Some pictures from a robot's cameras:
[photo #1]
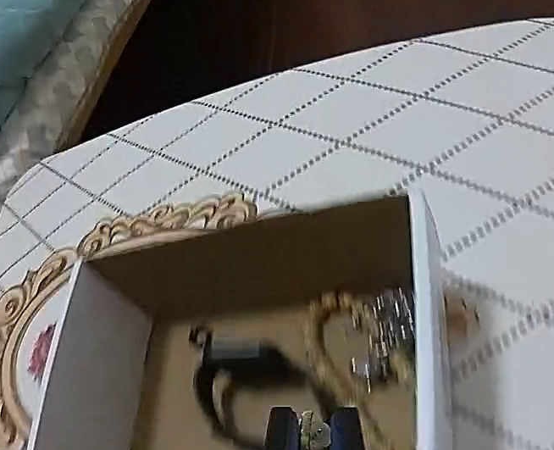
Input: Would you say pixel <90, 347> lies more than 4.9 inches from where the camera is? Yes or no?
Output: yes
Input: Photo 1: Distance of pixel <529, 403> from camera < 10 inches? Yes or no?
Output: yes
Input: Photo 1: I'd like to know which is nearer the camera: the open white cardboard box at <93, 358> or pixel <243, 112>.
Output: the open white cardboard box at <93, 358>
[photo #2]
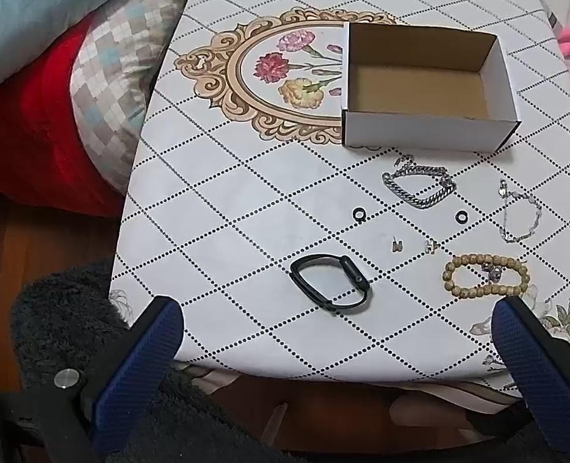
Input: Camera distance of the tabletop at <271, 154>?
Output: 15.6 inches
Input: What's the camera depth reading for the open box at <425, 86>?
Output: 15.4 inches
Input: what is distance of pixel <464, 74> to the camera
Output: 15.2 inches
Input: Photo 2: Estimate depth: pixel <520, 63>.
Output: 15.2 inches
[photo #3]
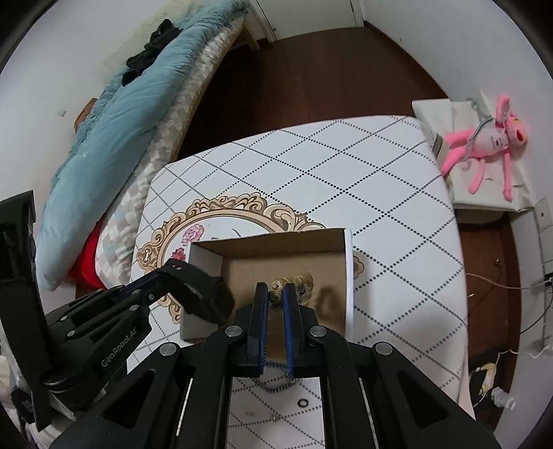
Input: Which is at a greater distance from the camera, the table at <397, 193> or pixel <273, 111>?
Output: pixel <273, 111>
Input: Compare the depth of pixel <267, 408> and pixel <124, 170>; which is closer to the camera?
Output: pixel <267, 408>
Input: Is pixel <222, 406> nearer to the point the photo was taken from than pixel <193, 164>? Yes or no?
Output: yes
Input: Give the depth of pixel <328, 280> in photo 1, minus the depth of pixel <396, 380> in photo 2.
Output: -3.1 inches
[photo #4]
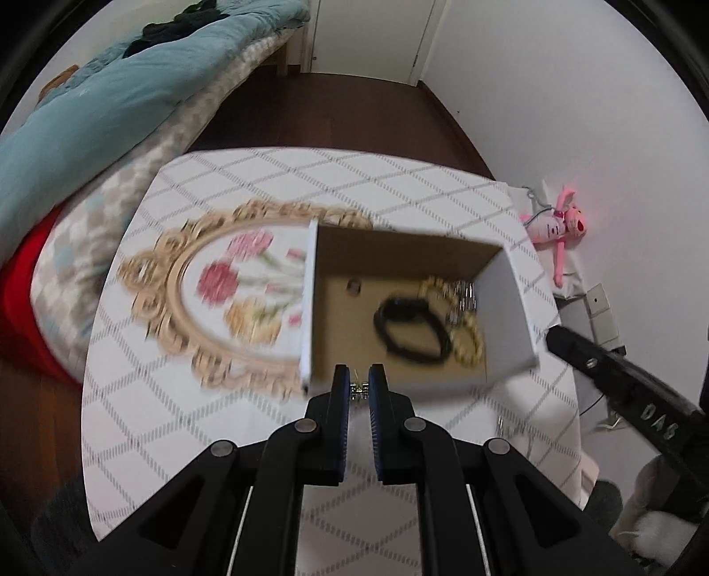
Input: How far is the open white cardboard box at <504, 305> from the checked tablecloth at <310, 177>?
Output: 10.6 inches
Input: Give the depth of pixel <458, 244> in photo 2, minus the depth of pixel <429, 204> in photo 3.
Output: 5.1 inches
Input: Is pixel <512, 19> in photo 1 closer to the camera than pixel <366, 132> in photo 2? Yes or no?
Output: no
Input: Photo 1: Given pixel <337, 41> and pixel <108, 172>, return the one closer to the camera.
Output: pixel <108, 172>
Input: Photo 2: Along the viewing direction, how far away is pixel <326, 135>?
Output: 15.5 inches
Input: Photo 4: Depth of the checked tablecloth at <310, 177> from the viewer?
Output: 12.4 inches
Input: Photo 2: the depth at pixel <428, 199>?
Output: 14.1 inches
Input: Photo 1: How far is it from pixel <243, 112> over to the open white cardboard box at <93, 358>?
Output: 8.9 inches
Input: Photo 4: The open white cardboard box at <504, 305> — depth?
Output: 8.8 inches
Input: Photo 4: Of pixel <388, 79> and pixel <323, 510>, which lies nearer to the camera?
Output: pixel <323, 510>
